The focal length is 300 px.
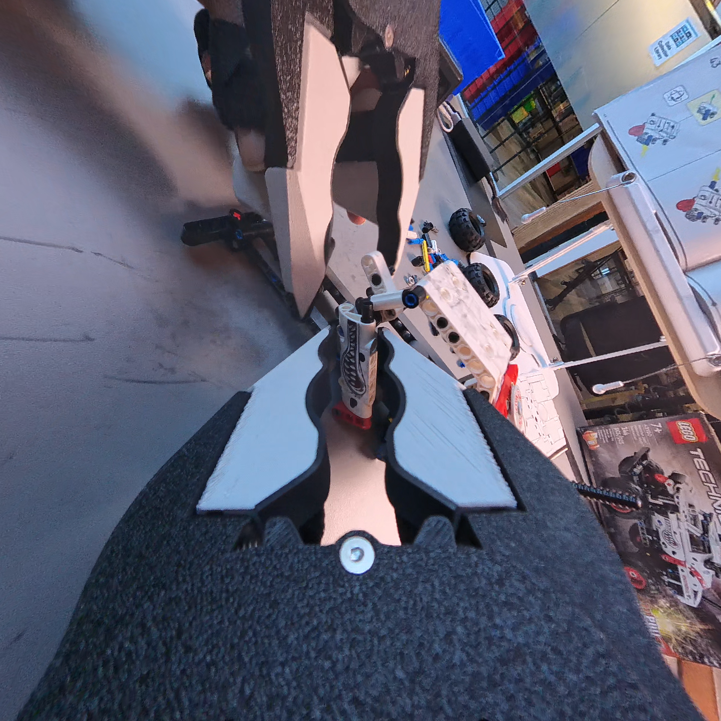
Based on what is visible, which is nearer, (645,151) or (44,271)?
(44,271)

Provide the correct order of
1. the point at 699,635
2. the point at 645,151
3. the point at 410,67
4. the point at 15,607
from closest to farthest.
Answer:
the point at 15,607
the point at 410,67
the point at 645,151
the point at 699,635

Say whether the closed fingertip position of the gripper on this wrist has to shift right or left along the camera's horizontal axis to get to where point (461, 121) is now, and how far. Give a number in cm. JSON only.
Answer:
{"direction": "right", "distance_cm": 17.1}

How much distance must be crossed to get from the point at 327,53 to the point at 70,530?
0.576 feet

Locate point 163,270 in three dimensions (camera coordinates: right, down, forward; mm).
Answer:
(-90, -41, 137)

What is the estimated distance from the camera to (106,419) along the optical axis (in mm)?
108

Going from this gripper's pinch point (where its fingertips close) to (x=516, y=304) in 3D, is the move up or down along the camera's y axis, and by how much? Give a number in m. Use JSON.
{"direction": "up", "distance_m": 0.070}

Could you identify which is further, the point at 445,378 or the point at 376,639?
the point at 445,378

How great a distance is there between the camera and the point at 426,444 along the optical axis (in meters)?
0.08

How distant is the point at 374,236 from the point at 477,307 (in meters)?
0.16

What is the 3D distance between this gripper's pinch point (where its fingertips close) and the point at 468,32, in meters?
0.67

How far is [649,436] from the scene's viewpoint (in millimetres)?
412

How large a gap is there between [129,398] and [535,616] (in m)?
0.14

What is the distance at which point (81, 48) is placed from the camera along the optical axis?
0.14 metres

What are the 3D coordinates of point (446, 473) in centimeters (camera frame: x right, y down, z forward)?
(2.0, 2.6, 7.0)

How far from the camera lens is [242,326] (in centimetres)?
15.4

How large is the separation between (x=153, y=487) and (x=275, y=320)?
4.51 inches

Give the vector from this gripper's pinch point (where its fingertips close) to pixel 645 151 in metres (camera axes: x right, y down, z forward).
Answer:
(0.282, -0.192, 0.147)

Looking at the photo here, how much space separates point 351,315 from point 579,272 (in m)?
4.38

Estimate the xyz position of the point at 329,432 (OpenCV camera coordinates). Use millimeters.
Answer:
(-18, 41, 170)

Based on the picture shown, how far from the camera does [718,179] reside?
0.906 feet

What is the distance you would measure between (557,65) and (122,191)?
4.93 m

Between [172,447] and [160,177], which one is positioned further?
[160,177]

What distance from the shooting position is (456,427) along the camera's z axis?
0.270 ft

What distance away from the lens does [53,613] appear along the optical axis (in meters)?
0.09

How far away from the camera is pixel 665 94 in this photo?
0.30 m

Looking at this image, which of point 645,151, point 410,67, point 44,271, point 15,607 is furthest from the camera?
point 645,151
